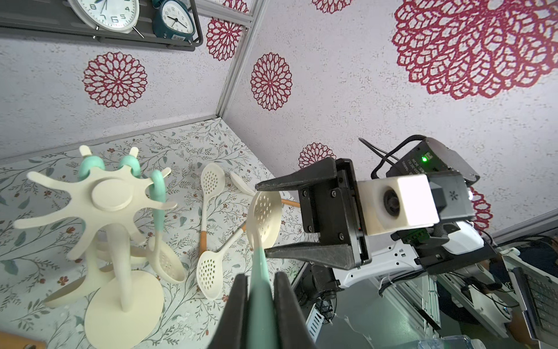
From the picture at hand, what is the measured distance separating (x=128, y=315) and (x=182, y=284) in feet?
0.376

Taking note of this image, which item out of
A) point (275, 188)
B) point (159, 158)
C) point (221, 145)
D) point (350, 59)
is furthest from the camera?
point (221, 145)

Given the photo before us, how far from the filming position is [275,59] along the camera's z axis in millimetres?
767

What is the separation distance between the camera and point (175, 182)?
2.130 feet

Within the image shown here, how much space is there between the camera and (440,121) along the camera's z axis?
0.550 metres

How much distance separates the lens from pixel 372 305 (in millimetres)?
710

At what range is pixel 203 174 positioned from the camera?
0.661 meters

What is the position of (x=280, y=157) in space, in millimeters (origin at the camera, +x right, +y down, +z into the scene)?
(70, -67, 913)

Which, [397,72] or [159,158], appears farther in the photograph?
[159,158]

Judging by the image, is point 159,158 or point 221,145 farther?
point 221,145

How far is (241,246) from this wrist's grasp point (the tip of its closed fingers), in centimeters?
55.6

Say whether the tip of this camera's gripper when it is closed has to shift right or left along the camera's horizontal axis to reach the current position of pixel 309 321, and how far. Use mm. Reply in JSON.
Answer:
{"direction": "right", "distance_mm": 130}

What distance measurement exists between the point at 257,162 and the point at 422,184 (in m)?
0.766

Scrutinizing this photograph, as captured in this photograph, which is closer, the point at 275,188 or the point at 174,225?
the point at 275,188

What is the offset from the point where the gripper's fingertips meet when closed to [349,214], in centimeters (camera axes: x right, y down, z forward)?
(8.1, -1.2, 9.3)

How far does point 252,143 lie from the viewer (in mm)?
982

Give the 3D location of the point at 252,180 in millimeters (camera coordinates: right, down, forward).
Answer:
(-52, 30, 814)

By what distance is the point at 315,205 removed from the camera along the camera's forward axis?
0.223 m

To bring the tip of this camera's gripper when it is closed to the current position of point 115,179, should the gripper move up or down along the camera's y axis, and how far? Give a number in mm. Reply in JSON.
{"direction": "up", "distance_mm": 45}

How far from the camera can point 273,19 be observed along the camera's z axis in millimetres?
717

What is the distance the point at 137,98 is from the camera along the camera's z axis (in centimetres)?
65.1

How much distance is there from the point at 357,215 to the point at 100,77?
69.9 centimetres

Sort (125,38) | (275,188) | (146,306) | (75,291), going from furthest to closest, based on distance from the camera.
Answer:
(146,306)
(125,38)
(75,291)
(275,188)

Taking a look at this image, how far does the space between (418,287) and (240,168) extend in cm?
94.3

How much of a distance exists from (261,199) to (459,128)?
2.098 ft

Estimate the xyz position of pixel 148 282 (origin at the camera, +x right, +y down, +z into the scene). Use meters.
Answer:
(-0.274, 0.241, 0.459)

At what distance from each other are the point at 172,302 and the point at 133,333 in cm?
8.2
